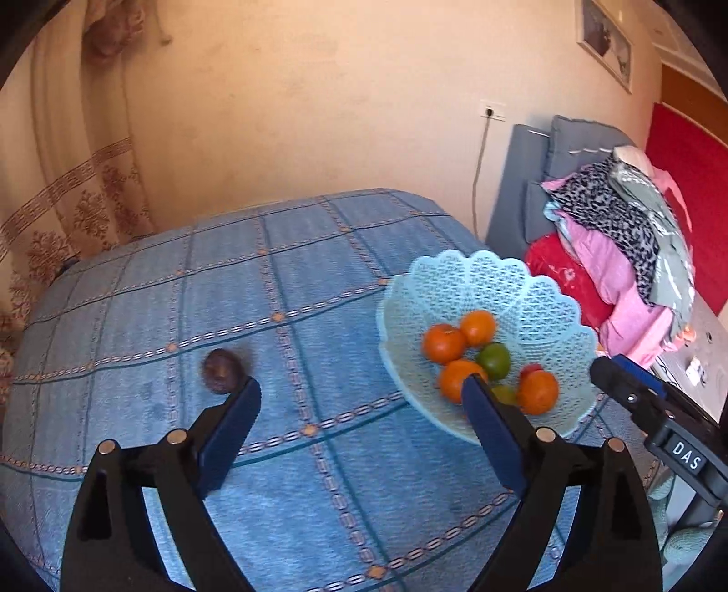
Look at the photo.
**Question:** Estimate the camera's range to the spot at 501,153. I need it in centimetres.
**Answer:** 120.3 centimetres

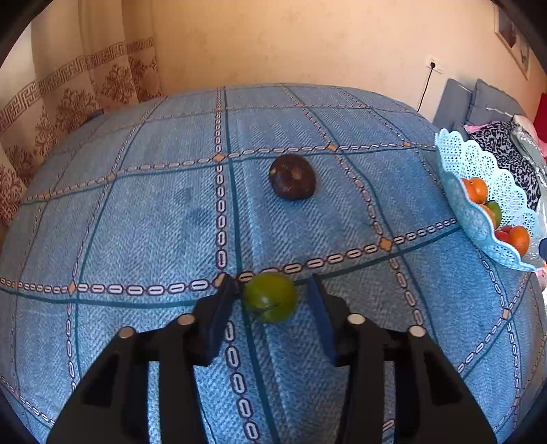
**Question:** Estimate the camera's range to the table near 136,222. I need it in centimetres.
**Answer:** 14.9 centimetres

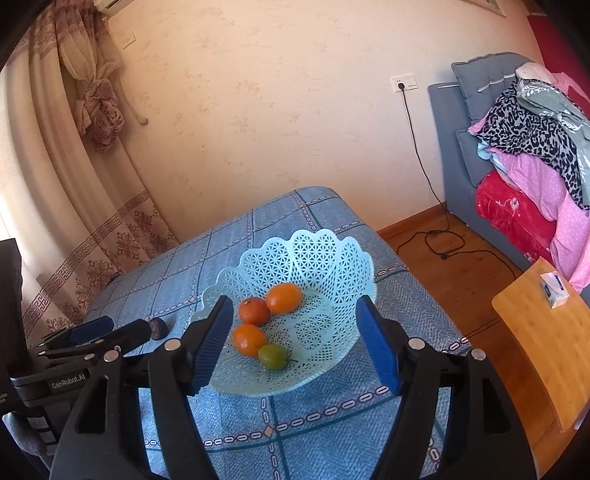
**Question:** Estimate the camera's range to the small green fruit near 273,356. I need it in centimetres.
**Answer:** 19.9 centimetres

